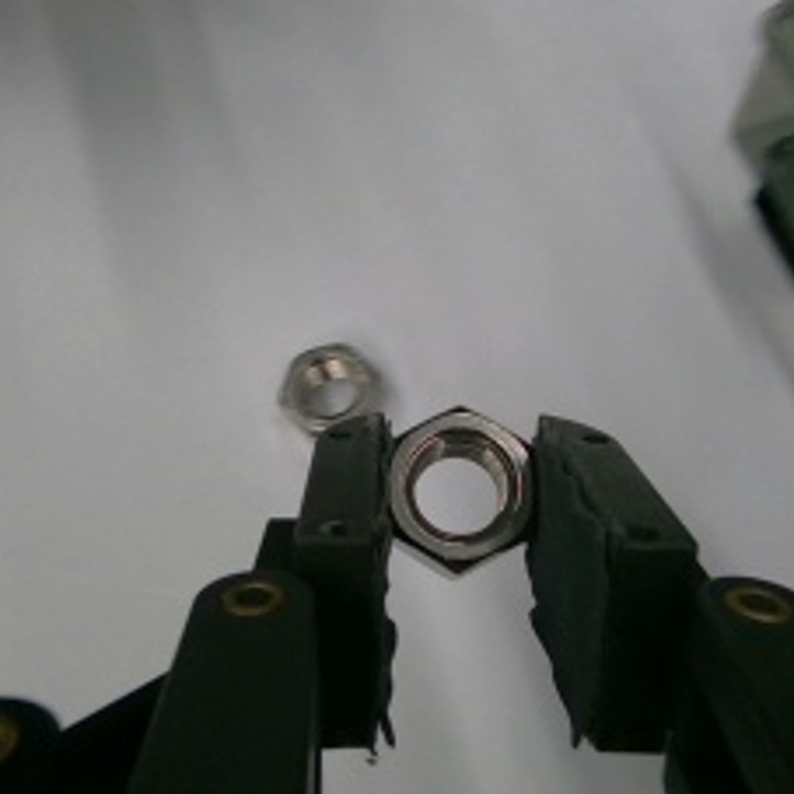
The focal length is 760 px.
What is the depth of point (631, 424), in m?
0.172
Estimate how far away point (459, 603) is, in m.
0.163
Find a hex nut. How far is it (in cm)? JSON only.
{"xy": [327, 365], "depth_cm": 18.0}
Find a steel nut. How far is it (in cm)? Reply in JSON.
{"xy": [463, 435], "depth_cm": 11.1}
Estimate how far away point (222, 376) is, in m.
0.187
